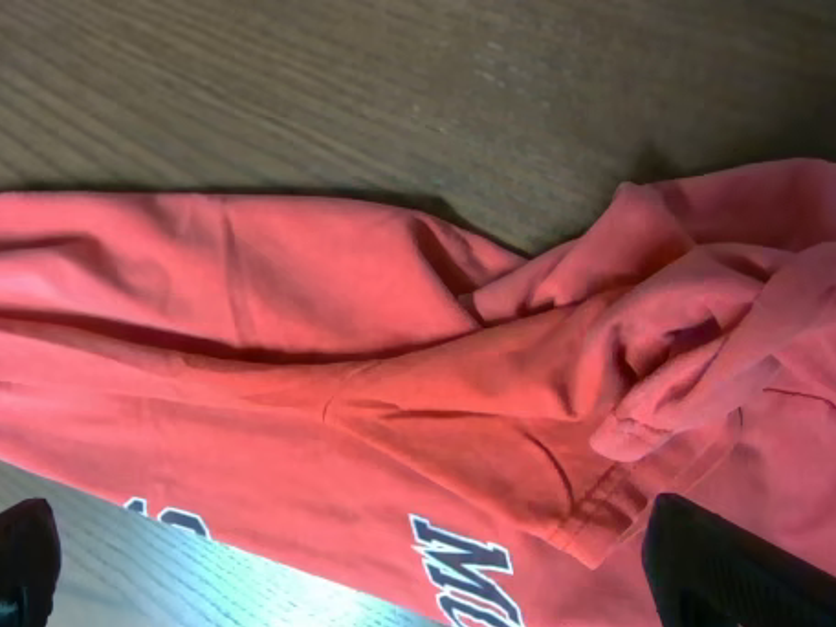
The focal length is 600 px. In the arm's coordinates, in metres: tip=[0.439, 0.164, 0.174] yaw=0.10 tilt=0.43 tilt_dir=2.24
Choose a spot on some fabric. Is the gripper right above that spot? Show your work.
Fabric: at (407, 406)
Where the gripper would land: (437, 392)
Error right in the image ≈ -0.013 m
Error up in the image ≈ -0.008 m
Image right, in the arm's axes = (cos(yaw), sin(yaw)) = (cos(0.10), sin(0.10)) = (0.995, 0.100)
Image up, in the arm's axes = (-sin(yaw), cos(yaw)) = (-0.100, 0.995)
Move = error right × image right + error up × image up = -0.013 × (0.995, 0.100) + (-0.008) × (-0.100, 0.995) = (-0.012, -0.009) m
Goal = tip + move = (0.439, 0.164) + (-0.012, -0.009) = (0.427, 0.155) m
Length of the move = √((-0.012)² + (-0.009)²) = 0.015 m
Lined up (within 0.02 m)? 0.015 < 0.02, so yes
